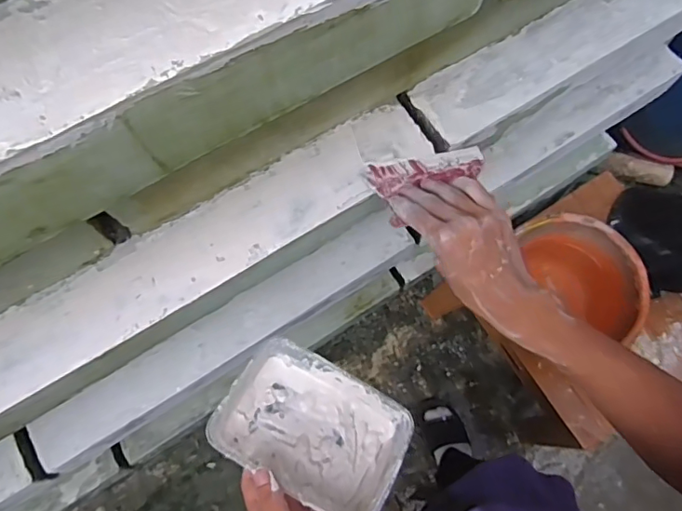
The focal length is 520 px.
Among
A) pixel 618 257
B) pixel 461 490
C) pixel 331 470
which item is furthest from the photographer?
pixel 618 257

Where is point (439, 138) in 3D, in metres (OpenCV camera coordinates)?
(0.111, -0.131, 0.564)

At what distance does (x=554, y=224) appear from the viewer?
1019 millimetres

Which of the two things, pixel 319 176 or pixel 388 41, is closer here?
pixel 388 41

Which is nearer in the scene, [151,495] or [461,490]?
[461,490]

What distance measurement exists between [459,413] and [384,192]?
112.5 cm

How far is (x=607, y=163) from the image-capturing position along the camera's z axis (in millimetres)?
1645

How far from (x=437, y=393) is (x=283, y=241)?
1.111 meters

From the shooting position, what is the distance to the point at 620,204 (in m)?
1.123

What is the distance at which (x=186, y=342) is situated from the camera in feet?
2.581

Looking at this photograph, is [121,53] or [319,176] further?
[319,176]

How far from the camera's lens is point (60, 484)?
98.7 centimetres

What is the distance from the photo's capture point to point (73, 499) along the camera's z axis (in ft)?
3.232

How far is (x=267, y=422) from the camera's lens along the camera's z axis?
520 millimetres

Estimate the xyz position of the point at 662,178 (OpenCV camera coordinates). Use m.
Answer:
(1.054, -0.252, 1.613)

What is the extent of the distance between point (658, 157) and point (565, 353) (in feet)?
4.869

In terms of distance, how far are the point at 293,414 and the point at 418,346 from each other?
41.53 inches

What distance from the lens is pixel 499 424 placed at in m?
1.475

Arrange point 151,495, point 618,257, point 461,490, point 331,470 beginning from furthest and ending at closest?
point 151,495, point 618,257, point 461,490, point 331,470

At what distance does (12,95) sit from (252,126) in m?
0.123

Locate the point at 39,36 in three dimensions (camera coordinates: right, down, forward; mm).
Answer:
(-149, -109, 262)

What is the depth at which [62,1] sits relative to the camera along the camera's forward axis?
0.270 m

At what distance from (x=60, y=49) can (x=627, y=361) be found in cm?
45.6
